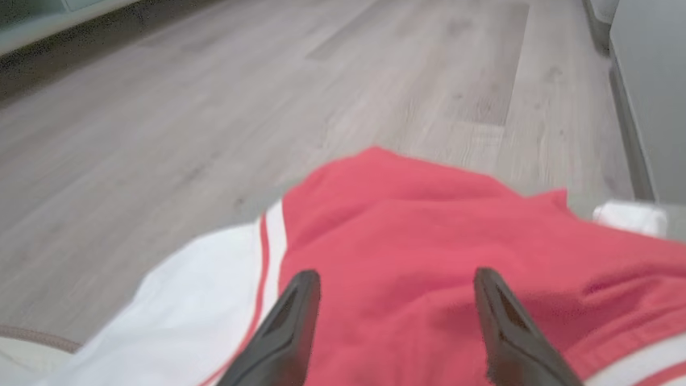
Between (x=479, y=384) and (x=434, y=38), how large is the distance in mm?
1643

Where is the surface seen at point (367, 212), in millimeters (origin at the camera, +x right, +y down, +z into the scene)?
(11, 8, 162)

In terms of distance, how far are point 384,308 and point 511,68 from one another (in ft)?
4.493

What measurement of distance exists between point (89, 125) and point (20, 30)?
0.489 meters

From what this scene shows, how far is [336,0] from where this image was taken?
83.51 inches

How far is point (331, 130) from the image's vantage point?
3.575 ft

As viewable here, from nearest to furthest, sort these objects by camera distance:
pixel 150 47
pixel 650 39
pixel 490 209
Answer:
1. pixel 490 209
2. pixel 650 39
3. pixel 150 47

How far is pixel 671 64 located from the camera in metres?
0.644

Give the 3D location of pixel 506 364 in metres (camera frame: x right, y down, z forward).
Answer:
(0.033, 0.035, 0.073)

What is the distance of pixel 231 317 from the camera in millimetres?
143

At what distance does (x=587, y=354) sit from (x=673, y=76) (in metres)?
0.764

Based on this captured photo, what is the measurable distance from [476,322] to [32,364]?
0.529 m

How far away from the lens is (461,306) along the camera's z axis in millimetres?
109

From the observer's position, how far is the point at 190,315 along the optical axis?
0.155 metres

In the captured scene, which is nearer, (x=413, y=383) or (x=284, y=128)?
(x=413, y=383)

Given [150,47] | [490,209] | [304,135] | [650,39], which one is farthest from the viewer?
[150,47]

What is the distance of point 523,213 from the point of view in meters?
0.138

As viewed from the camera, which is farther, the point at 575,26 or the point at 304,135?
the point at 575,26

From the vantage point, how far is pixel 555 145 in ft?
3.037

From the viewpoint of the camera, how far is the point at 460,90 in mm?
1198

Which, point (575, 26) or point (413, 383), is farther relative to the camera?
point (575, 26)

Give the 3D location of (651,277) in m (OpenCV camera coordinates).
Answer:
(0.086, 0.023, 0.097)

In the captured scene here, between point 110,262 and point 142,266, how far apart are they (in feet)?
0.238
